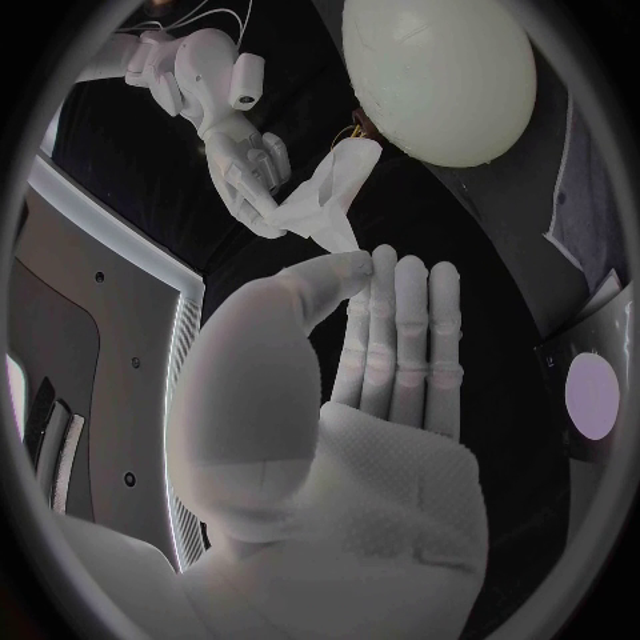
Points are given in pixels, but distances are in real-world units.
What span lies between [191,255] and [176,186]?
0.627 m

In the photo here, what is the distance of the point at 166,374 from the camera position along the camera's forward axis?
41.40 inches

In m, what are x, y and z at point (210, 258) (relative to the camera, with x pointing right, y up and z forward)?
(-1.030, 0.472, 1.447)

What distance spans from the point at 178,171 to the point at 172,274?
79.1cm

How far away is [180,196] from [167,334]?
84.4 centimetres

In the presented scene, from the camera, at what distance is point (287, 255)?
0.944 metres

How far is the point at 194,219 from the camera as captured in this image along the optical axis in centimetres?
109.1

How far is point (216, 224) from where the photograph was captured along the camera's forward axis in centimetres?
118.3

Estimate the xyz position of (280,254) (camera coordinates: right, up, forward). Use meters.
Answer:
(-0.231, 0.306, 0.978)

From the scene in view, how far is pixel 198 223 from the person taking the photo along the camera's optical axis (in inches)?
44.58

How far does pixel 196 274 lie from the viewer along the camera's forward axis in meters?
1.526

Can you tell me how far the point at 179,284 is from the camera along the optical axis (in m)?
1.330

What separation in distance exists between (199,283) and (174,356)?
2.138ft

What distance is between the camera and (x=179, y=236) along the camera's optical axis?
1178mm

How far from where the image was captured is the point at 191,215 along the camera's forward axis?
1058 millimetres

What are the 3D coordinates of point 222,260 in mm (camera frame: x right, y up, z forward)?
(-875, 431, 1417)

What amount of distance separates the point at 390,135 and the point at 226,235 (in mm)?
1505
